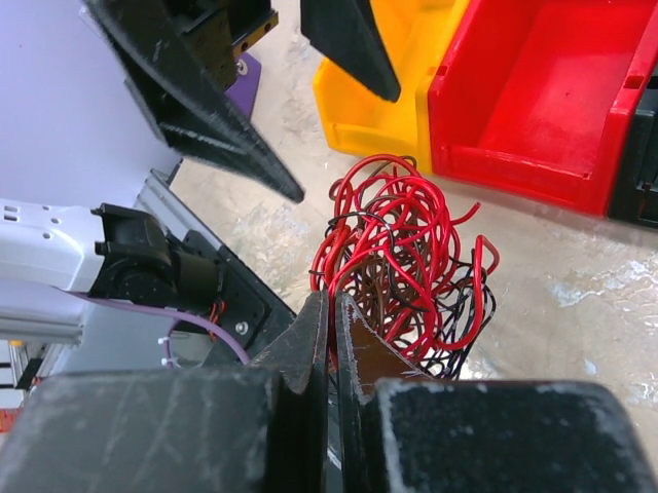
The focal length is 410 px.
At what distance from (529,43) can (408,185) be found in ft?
0.745

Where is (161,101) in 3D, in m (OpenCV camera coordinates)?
(-0.083, -0.072, 0.190)

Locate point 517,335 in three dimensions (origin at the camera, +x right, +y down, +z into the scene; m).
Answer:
(0.123, 0.056, 0.275)

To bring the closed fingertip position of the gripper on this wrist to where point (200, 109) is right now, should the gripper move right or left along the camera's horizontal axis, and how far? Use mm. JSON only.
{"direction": "left", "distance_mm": 57}

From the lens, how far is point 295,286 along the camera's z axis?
0.412 meters

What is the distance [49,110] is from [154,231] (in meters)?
0.309

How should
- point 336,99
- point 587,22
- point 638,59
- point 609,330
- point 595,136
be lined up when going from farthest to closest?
point 336,99, point 587,22, point 595,136, point 609,330, point 638,59

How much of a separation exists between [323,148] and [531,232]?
237 millimetres

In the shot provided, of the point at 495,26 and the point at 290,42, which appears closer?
the point at 495,26

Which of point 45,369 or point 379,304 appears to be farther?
point 45,369

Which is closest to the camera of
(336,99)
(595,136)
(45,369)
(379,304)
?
(379,304)

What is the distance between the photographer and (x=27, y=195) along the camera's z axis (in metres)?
0.572

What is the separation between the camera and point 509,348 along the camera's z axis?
0.276m

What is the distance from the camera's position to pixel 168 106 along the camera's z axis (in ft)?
0.637

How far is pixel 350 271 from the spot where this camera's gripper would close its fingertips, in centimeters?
1.4

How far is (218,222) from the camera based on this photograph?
52.2cm

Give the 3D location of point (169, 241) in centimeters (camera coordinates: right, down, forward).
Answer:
(-20.0, -1.3, 48.0)

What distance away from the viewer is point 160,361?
514mm

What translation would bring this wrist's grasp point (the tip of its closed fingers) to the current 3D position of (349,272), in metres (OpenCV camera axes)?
(0.006, -0.010, 0.007)

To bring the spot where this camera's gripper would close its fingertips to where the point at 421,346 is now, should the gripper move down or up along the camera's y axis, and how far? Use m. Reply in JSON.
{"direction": "down", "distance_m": 0.022}

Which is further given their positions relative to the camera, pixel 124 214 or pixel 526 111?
pixel 124 214

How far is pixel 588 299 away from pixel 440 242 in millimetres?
144

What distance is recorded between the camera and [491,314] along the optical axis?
0.941 ft

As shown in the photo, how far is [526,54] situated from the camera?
1.044 ft

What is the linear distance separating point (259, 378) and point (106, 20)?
15.4 cm

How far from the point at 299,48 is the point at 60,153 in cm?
37.4

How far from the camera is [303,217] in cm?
43.0
